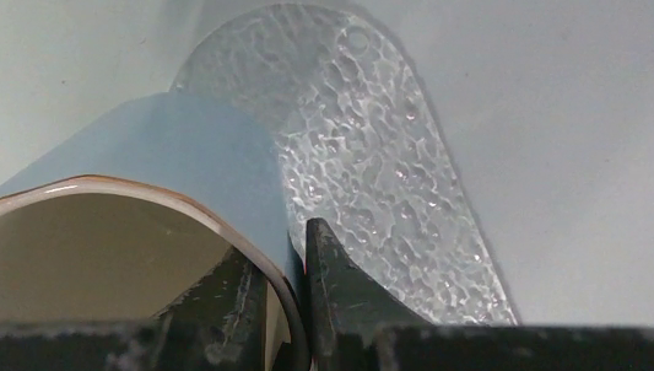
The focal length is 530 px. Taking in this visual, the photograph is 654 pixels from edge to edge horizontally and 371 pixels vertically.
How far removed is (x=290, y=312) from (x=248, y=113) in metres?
0.139

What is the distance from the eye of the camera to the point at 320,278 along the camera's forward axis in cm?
9.9

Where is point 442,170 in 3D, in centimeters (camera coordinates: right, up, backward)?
(5.2, 0.7, -24.4)

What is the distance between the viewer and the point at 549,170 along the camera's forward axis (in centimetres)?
24.8

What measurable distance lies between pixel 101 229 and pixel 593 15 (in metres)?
0.216

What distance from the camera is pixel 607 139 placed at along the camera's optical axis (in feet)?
0.809

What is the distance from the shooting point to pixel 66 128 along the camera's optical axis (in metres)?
0.226

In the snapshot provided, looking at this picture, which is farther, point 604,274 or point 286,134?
point 604,274

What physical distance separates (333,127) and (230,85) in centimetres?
4.9

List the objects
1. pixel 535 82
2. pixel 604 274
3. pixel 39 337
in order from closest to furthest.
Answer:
pixel 39 337
pixel 535 82
pixel 604 274

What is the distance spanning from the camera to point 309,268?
0.116 m

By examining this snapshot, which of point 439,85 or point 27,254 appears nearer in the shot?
point 27,254

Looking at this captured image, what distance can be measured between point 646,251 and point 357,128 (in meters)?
0.152

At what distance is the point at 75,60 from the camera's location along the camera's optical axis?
21.9cm

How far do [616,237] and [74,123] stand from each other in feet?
0.842

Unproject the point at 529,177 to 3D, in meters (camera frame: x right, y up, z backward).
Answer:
(0.092, 0.004, -0.248)

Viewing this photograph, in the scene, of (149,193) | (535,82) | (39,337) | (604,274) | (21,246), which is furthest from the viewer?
(604,274)

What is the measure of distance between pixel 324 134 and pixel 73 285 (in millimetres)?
129

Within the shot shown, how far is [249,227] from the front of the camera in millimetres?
111

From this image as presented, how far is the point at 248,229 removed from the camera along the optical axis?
10.9 cm

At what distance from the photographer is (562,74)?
23.7cm

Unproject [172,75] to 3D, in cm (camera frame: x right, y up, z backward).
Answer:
(-6.8, 4.8, -22.4)

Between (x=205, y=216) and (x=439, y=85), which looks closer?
(x=205, y=216)
